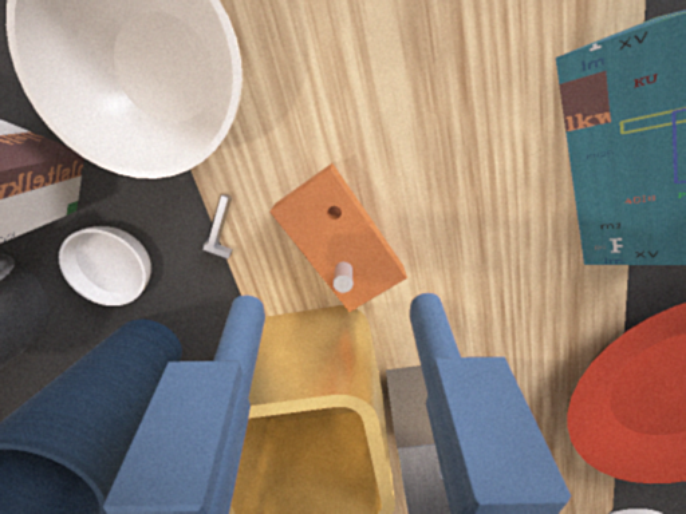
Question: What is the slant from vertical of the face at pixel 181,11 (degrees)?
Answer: 50

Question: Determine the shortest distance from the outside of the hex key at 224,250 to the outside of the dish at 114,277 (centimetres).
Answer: 4

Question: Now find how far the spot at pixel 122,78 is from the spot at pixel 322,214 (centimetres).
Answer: 12

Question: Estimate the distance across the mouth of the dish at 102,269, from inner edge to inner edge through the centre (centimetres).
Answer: 5

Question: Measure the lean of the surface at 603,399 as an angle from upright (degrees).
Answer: 65

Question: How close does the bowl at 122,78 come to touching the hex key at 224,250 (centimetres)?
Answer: 3

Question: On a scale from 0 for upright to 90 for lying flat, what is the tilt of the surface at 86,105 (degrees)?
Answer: 30

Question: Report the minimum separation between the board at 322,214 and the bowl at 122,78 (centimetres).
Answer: 4

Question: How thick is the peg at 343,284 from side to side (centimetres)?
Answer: 1

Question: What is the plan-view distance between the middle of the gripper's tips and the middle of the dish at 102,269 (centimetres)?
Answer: 14

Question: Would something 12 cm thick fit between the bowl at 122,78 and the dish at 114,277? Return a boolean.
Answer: False

